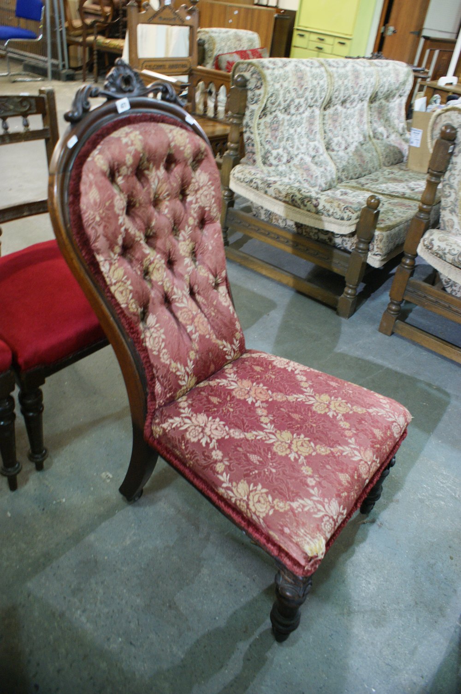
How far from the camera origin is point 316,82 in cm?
262

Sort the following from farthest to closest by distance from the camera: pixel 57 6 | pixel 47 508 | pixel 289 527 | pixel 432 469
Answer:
1. pixel 57 6
2. pixel 432 469
3. pixel 47 508
4. pixel 289 527

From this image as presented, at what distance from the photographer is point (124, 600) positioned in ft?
3.78

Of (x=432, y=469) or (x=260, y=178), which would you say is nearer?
(x=432, y=469)

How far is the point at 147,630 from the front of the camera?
43.5 inches

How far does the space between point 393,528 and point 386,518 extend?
35 mm

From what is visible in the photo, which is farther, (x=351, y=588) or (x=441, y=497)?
(x=441, y=497)

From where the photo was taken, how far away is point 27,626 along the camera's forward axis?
1089mm

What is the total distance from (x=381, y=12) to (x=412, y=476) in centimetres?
614

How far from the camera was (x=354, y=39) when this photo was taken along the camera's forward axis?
18.1ft

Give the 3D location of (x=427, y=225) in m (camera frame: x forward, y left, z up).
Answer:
(2.08, -0.86, 0.53)

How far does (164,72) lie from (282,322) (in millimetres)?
2048

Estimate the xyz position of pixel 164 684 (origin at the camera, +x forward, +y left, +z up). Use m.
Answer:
(1.02, 0.14, -0.72)

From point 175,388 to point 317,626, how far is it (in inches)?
26.4

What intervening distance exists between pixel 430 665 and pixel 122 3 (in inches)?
292

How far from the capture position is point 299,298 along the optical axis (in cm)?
250

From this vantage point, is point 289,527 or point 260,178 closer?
point 289,527

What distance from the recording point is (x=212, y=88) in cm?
330

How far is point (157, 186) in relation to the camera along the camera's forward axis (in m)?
1.07

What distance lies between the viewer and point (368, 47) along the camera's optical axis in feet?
19.3

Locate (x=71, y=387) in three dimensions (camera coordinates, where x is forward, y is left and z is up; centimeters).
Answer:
(176, 59, -15)

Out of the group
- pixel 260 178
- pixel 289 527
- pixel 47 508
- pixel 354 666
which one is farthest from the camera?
pixel 260 178

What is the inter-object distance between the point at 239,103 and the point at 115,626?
7.43 ft
